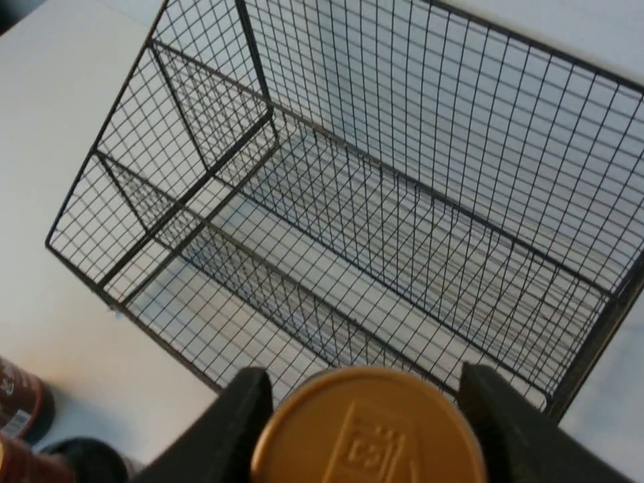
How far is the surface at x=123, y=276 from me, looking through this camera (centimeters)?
Estimated at 59.9 centimeters.

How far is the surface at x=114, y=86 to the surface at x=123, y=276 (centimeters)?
~27.3 centimeters

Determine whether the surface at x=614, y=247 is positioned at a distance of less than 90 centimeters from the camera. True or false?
true

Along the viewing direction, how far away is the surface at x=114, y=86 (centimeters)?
75.0 centimeters.

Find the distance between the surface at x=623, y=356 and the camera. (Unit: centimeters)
Close to 49.6 centimeters.

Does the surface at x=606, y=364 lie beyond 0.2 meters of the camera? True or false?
true

